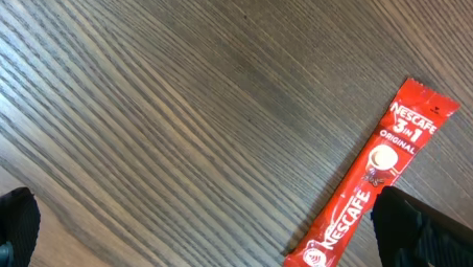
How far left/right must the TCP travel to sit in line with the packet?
right 0.137 metres
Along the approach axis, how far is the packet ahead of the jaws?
around 0.117 metres
